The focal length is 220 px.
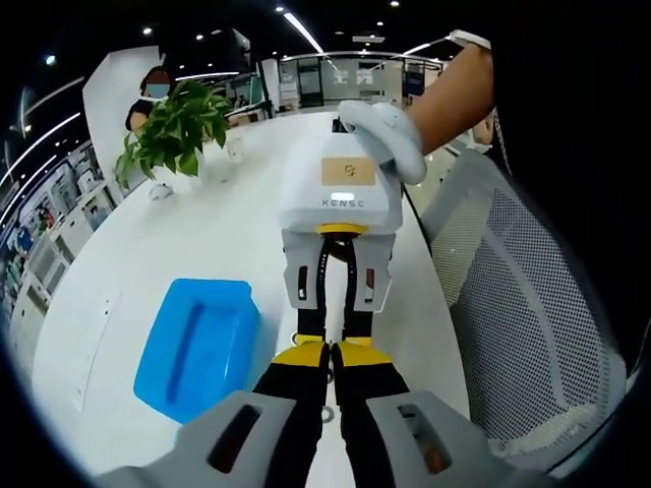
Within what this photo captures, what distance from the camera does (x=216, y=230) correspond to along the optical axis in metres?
0.387

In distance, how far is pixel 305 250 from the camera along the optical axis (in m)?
0.161

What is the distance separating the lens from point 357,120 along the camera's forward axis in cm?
10.2

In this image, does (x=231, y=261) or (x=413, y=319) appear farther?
(x=231, y=261)

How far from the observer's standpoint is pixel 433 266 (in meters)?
0.282

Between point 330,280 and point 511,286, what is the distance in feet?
0.783

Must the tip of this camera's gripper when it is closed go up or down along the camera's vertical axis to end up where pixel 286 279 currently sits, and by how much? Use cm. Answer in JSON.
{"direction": "up", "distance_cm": 3.1}

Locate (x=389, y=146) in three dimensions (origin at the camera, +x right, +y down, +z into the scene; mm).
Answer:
(31, -51, 101)

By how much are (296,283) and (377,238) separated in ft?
0.233

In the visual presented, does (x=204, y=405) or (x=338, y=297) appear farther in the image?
(x=338, y=297)

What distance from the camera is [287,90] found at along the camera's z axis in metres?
4.863

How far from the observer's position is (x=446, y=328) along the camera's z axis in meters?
0.213

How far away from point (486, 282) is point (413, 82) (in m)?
6.121

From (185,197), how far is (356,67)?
6092 millimetres

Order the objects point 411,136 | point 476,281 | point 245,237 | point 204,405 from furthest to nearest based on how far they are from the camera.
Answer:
1. point 245,237
2. point 476,281
3. point 204,405
4. point 411,136

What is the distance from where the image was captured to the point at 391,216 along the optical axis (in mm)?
103

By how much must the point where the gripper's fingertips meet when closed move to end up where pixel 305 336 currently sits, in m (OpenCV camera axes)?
(-0.023, 0.015, 0.045)

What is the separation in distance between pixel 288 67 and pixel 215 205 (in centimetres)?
634.3

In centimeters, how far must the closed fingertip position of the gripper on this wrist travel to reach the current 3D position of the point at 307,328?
5.2

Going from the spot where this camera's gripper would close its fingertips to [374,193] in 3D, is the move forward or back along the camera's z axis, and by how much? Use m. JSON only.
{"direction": "back", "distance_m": 0.019}

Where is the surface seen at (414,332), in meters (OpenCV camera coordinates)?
(0.095, 0.101, 0.215)

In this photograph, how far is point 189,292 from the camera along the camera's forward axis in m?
0.234

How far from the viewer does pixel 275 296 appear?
26.8cm

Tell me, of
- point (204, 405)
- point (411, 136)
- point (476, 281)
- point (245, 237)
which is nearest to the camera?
point (411, 136)

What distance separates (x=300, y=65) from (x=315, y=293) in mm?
6590

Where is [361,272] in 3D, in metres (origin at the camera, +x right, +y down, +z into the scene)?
(0.024, 0.022, 0.161)

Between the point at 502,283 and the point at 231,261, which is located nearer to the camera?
the point at 502,283
